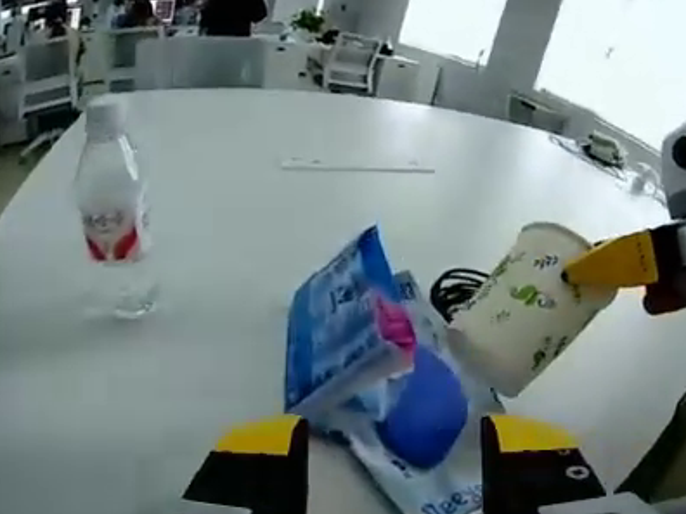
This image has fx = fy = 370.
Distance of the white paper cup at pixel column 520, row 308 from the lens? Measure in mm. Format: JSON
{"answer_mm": 155}
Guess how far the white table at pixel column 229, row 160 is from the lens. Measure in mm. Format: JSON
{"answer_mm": 546}
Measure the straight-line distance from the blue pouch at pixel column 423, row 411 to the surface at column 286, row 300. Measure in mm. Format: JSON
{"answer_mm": 153}
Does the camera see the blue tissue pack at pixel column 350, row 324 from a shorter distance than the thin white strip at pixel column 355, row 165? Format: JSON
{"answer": true}
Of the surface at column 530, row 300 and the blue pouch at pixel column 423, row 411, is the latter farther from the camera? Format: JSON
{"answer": true}
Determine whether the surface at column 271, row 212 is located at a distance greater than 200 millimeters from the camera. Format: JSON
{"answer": true}
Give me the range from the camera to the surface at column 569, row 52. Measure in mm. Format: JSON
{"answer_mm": 2065}
